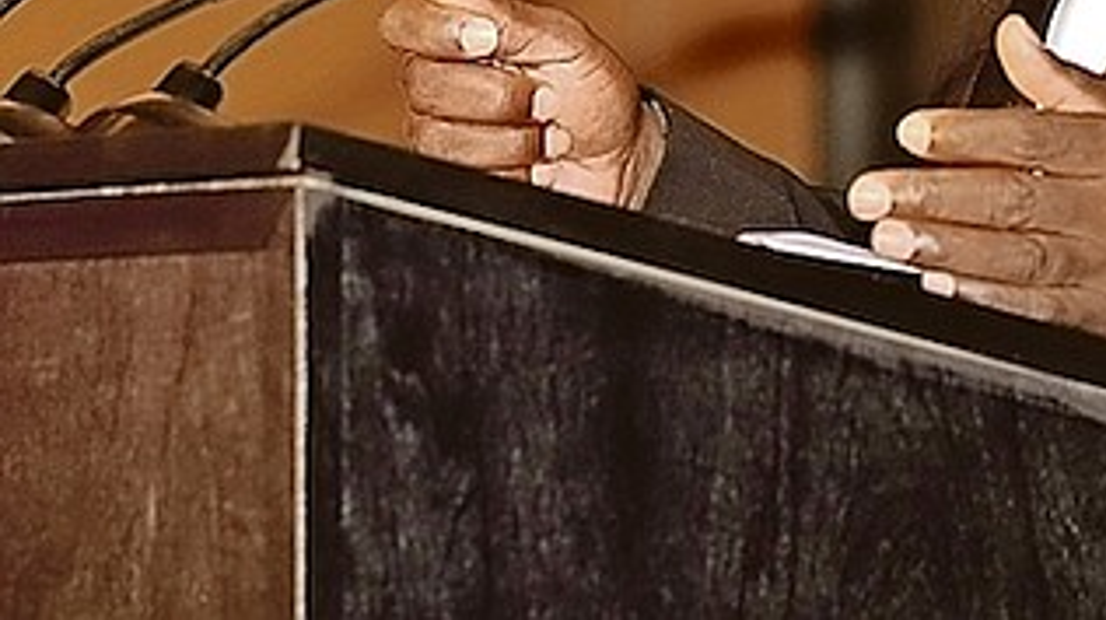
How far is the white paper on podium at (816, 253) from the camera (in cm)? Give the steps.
Edges: (737, 237), (916, 270)
Actual size ≈ 7.9 cm
Size in pixels = √((916 - 737)² + (270 - 237)²) = 182 px
Focal length ≈ 9080 px
Depth = focal length × actual size / size in pixels = 9080 × 7.9 / 182 = 394.1 cm
